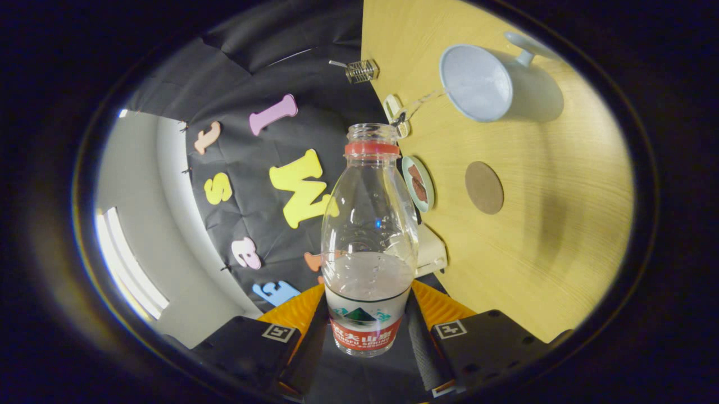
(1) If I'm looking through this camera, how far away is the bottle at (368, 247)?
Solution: 3.5 inches
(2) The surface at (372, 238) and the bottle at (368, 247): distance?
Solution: 0.2 inches
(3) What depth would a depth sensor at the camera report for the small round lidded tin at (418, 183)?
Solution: 21.4 inches
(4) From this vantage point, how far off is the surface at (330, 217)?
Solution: 3.8 inches
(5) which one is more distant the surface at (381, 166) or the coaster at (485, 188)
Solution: the coaster at (485, 188)
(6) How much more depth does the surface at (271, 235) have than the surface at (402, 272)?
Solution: 29.3 inches
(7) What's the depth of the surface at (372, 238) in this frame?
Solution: 3.5 inches
